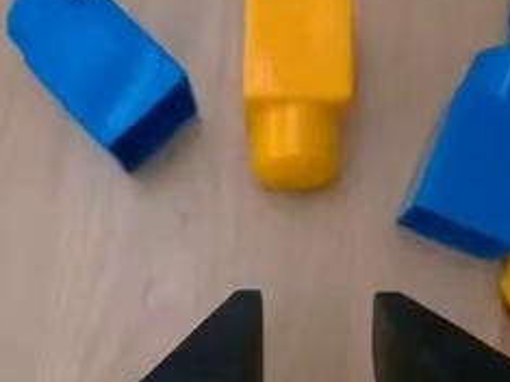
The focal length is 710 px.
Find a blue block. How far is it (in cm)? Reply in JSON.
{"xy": [103, 72], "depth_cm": 19.9}
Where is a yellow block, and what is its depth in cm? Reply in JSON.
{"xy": [298, 81], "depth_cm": 19.8}
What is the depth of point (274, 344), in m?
0.215
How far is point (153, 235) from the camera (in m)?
0.222
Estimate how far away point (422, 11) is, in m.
0.235
